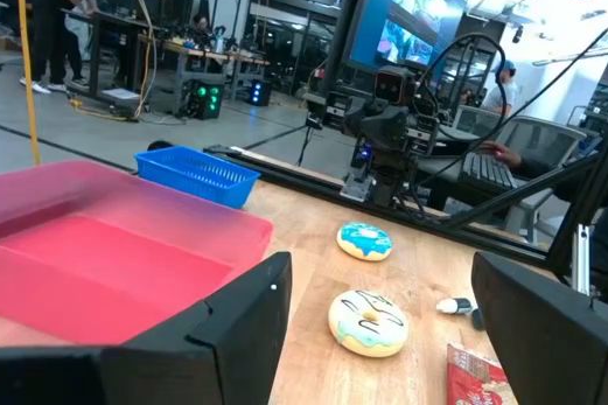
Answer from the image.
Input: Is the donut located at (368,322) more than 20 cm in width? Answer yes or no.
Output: no
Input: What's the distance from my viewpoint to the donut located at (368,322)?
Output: 36.9 cm
